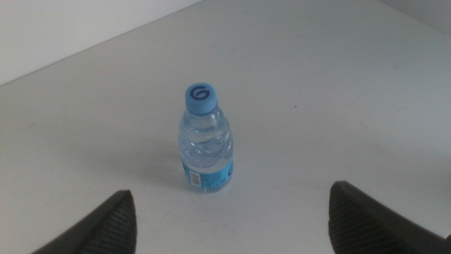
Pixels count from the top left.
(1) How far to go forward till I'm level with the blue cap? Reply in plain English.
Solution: Roughly 0.194 m ahead of the tips.
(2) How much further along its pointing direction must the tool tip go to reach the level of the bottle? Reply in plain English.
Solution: Looks like 0.209 m.
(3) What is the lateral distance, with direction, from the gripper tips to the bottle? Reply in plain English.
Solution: Around 0.025 m to the left.
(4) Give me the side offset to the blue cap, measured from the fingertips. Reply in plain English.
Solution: Roughly 0.027 m to the left.
